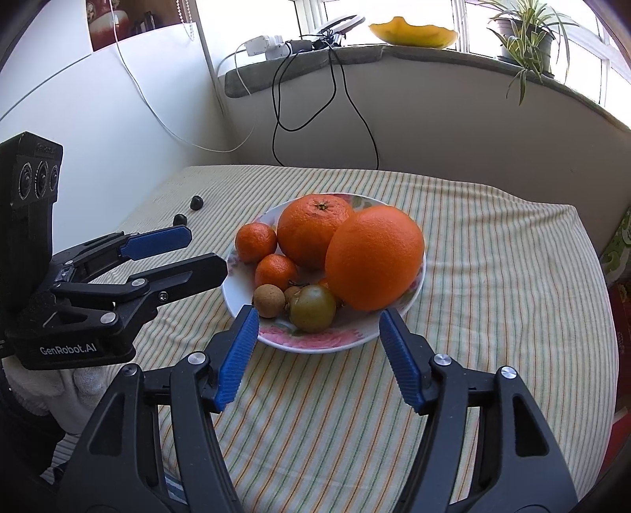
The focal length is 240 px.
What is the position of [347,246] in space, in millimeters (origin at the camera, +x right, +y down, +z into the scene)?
(19, -2, 151)

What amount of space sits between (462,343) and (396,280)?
85mm

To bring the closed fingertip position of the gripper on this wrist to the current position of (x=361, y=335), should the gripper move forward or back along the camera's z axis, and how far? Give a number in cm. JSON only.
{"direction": "forward", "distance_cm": 2.1}

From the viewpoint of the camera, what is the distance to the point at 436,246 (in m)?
0.230

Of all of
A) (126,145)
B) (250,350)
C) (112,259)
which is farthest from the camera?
(126,145)

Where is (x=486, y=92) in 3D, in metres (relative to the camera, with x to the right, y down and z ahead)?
(0.319, -0.295, 0.299)

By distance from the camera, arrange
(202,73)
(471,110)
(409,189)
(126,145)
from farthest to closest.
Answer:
1. (202,73)
2. (126,145)
3. (471,110)
4. (409,189)

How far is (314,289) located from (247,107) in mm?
576

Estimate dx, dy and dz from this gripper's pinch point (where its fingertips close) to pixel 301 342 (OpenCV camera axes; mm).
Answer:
(-11, 26, 27)

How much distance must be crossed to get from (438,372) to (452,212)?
0.244 meters

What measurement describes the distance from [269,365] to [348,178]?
0.270m

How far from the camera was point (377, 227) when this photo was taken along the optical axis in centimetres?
14.7

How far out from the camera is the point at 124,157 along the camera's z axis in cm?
37.5

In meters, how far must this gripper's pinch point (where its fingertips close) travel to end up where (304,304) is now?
0.030

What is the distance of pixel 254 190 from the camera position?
14.32 inches

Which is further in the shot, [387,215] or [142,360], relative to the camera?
[142,360]

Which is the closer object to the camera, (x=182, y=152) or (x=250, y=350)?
(x=250, y=350)

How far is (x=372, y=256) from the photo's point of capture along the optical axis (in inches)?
5.61

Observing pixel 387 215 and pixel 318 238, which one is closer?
pixel 387 215

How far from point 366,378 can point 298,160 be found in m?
0.559

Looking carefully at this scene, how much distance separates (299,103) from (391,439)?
1.942ft

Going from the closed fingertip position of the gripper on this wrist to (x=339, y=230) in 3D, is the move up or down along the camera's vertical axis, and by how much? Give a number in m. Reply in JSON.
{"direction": "up", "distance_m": 0.050}

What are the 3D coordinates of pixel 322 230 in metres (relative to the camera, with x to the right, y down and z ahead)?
(0.005, -0.015, 0.191)

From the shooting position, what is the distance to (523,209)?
8.95 inches

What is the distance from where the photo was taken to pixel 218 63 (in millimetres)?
495

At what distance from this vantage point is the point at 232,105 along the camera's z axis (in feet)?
1.809

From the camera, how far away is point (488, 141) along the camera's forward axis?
14.43 inches
